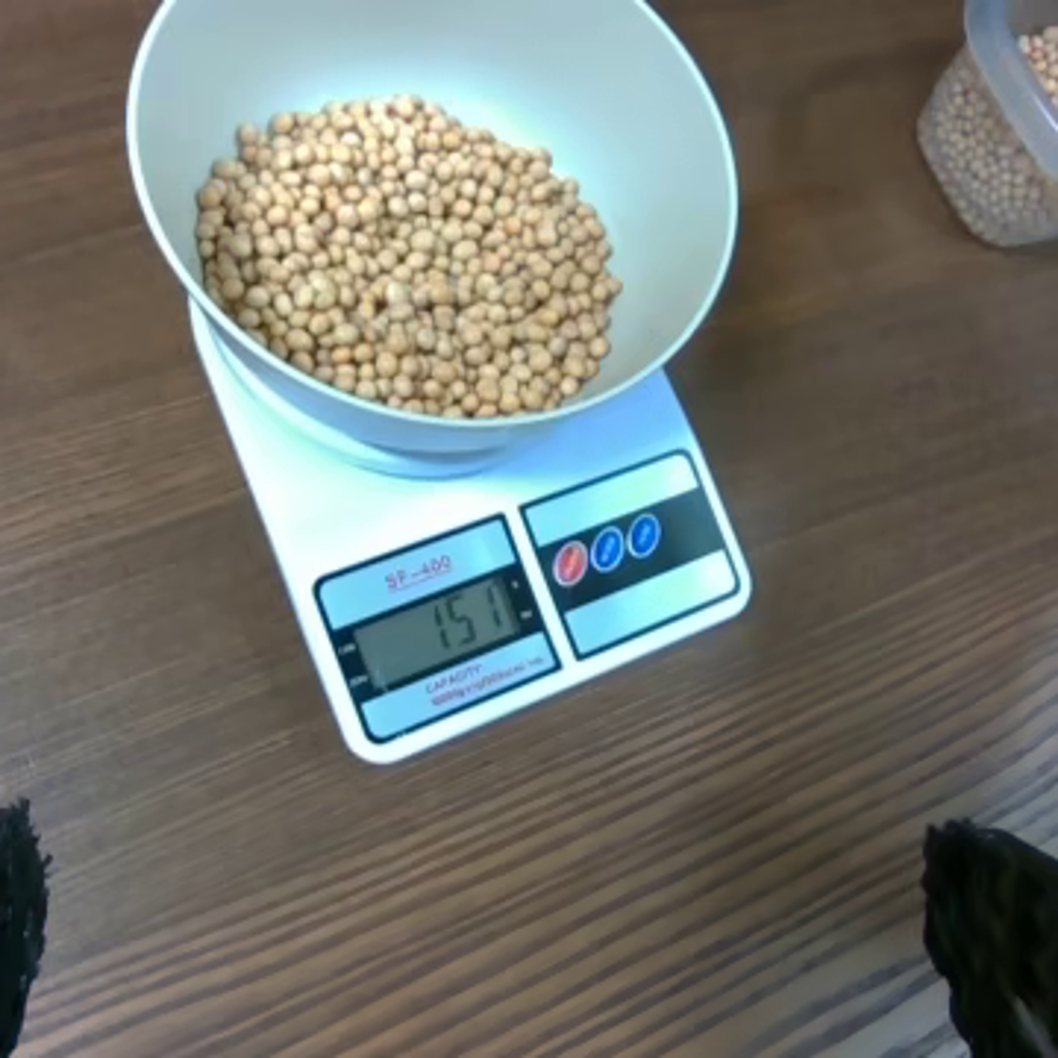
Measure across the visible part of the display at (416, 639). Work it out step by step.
Actual span: about 5.1 cm
Opposite edges: (366, 661), (509, 599)
Span in the image = sqrt((509 - 366)^2 + (661 - 599)^2) = 156 px
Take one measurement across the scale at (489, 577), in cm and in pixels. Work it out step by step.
Actual span: about 14.9 cm
Opposite edges: (272, 541), (669, 386)
Span in the image = sqrt((669 - 272)^2 + (541 - 386)^2) = 426 px
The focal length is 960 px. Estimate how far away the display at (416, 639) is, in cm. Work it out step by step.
Depth = focal length * actual span / span in the image = 960 * 5.1 / 156 = 31.4 cm
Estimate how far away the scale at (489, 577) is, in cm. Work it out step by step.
Depth = focal length * actual span / span in the image = 960 * 14.9 / 426 = 33.6 cm
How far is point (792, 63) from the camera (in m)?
0.434
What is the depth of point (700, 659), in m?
0.344
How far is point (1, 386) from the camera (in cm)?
31.6
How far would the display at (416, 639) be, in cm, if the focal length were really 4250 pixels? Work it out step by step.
Depth = focal length * actual span / span in the image = 4250 * 5.1 / 156 = 138.9 cm
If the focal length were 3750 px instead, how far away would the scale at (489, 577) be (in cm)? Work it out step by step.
Depth = focal length * actual span / span in the image = 3750 * 14.9 / 426 = 131.2 cm
